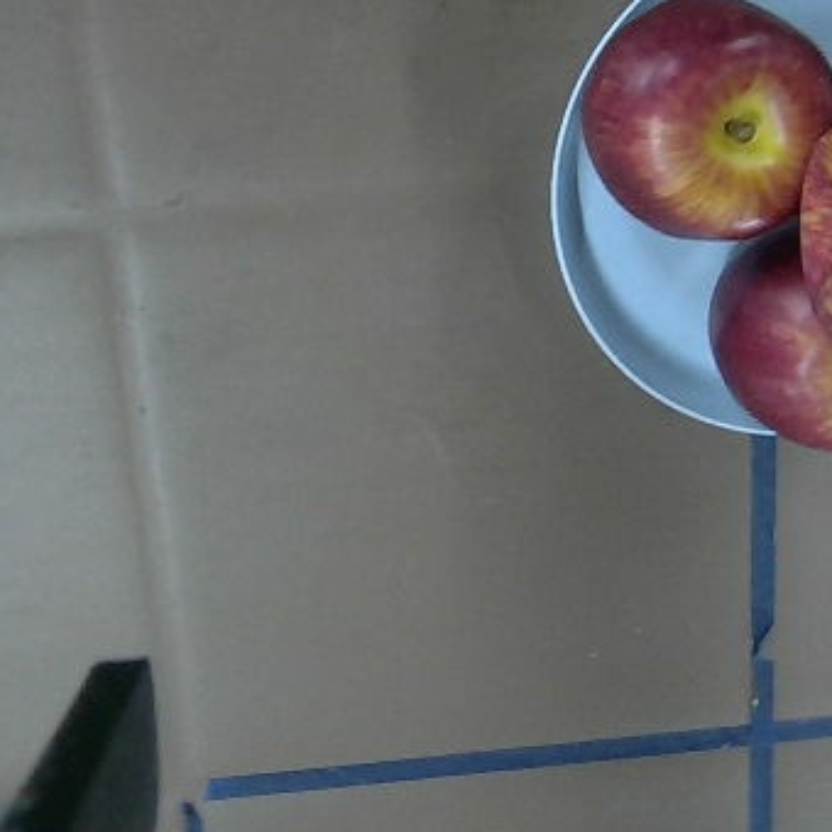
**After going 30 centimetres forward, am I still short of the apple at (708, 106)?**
No

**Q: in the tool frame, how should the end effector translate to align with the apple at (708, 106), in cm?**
To point right at the apple at (708, 106), I need to shift 7.5 centimetres right and 9.1 centimetres up.

